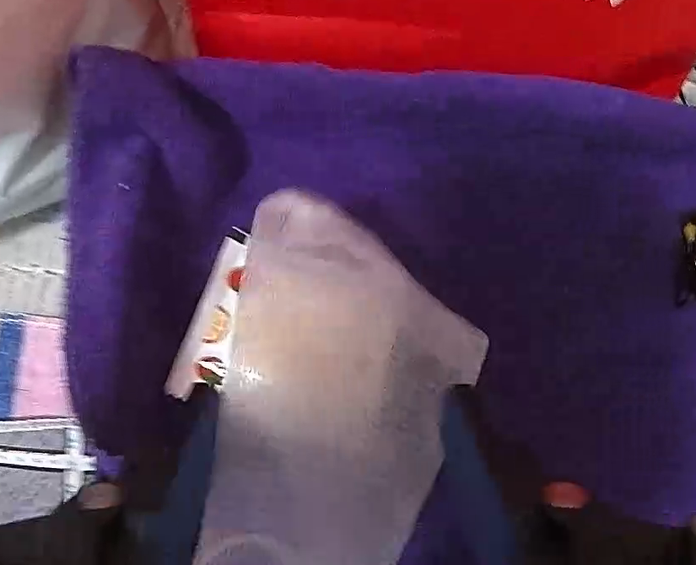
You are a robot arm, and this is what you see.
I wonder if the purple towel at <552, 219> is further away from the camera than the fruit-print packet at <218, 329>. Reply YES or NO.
YES

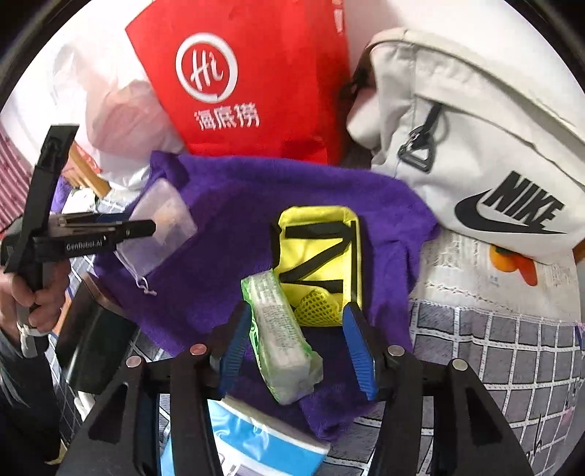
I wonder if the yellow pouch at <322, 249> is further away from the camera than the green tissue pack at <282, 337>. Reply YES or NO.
YES

